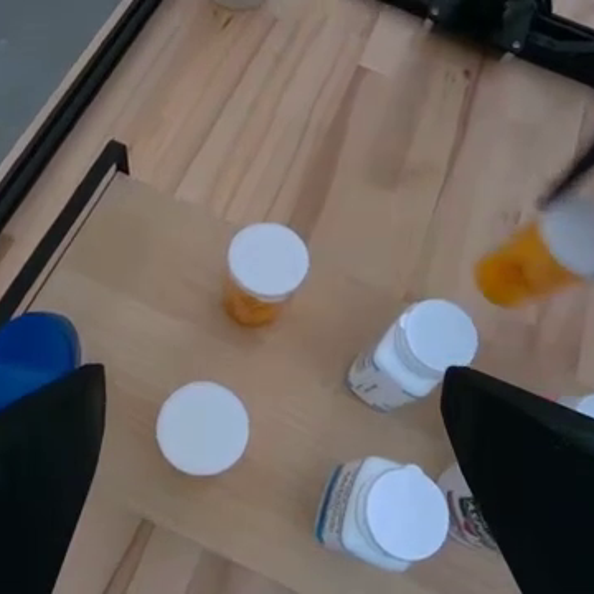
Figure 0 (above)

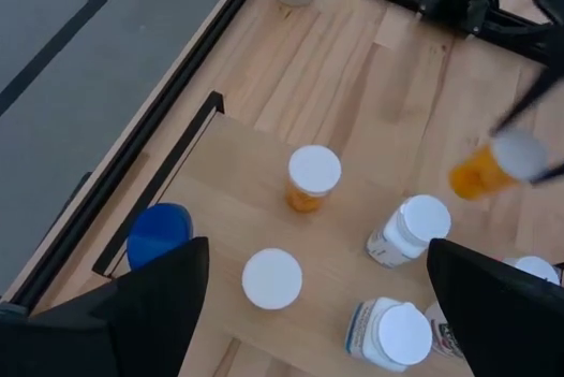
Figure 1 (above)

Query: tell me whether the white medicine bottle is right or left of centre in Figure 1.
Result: right
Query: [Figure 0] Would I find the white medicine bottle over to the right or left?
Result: right
